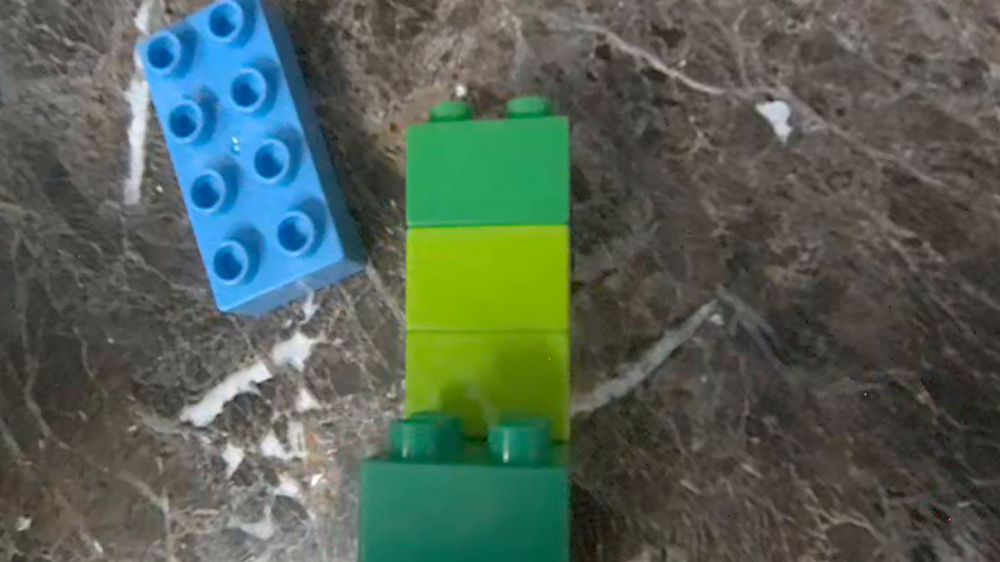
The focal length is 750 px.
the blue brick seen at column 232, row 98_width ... 3 centimeters
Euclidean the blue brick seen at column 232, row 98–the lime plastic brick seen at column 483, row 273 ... 7 centimeters
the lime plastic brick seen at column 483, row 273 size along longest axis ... 3 centimeters
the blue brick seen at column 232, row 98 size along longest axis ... 6 centimeters
